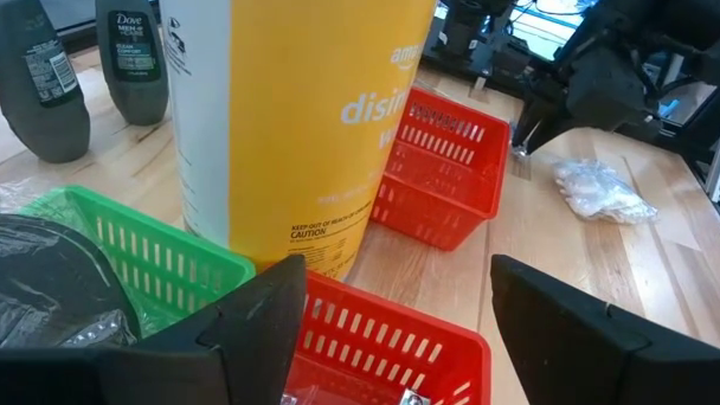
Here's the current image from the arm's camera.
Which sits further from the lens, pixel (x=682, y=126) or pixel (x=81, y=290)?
pixel (x=682, y=126)
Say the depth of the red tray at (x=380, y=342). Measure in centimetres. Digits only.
19.9
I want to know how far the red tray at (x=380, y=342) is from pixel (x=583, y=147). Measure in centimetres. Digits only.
43.7
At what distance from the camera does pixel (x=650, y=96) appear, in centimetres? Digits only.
32.4
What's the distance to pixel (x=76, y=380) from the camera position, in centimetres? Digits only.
3.5
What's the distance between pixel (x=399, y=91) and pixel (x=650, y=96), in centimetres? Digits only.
29.2
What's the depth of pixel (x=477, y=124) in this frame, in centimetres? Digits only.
37.1
